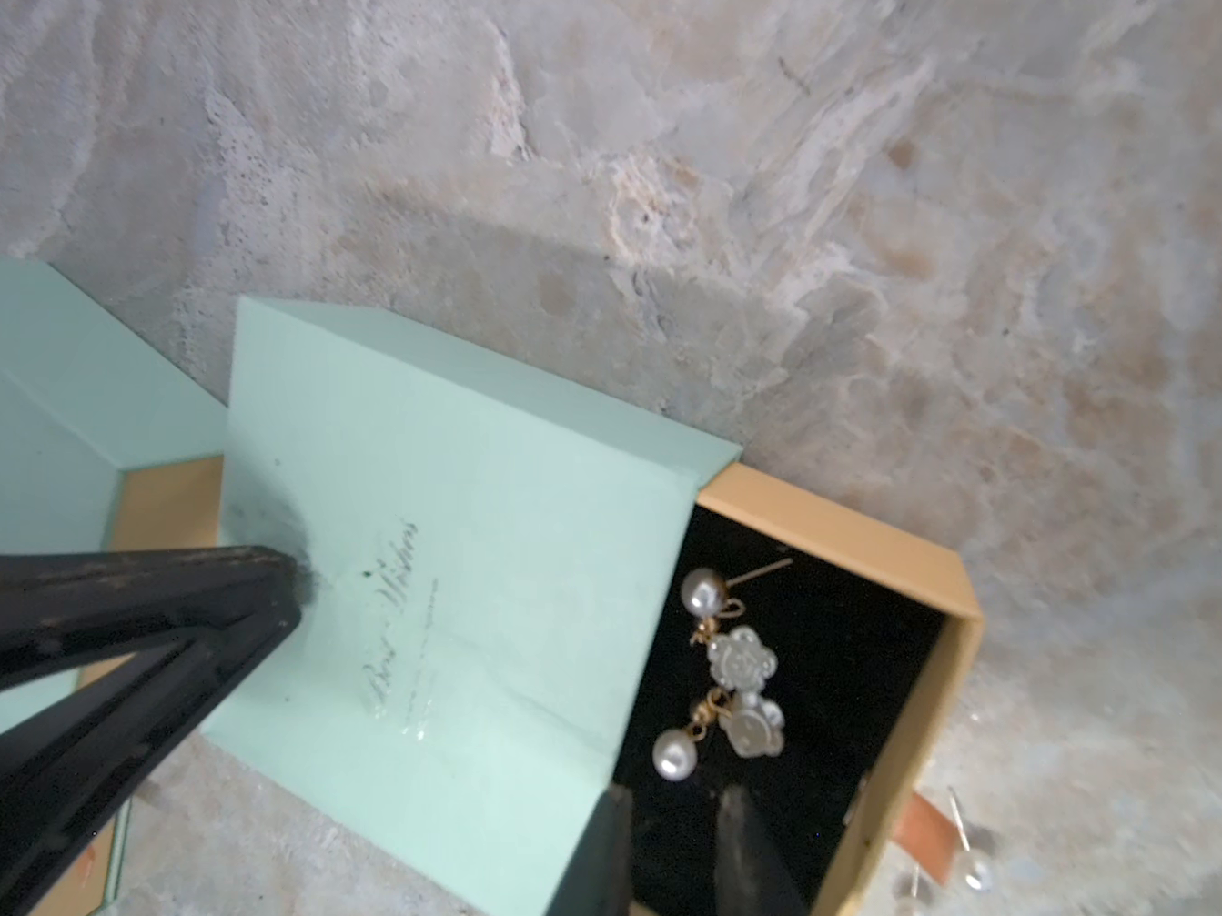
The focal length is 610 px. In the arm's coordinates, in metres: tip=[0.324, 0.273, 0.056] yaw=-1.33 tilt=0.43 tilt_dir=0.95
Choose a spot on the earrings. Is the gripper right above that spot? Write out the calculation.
Earrings: pixel (734, 668)
Where the gripper would land: (716, 753)
Gap right in the picture ≈ 0.003 m
Gap up in the picture ≈ 0.017 m
Picture right, in the arm's axes = (cos(yaw), sin(yaw)) = (cos(-1.33), sin(-1.33)) = (0.238, -0.971)
Picture up, in the arm's axes = (-sin(yaw), cos(yaw)) = (0.971, 0.238)
Move = gap right × picture right + gap up × picture up = 0.003 × (0.238, -0.971) + 0.017 × (0.971, 0.238) = (0.017, 0.001) m
Target = tip + move = (0.324, 0.273) + (0.017, 0.001) = (0.341, 0.274) m
Distance to move = √(0.017² + 0.001²) = 0.017 m
Lined up (within 0.02 m)? 0.017 < 0.02, so yes
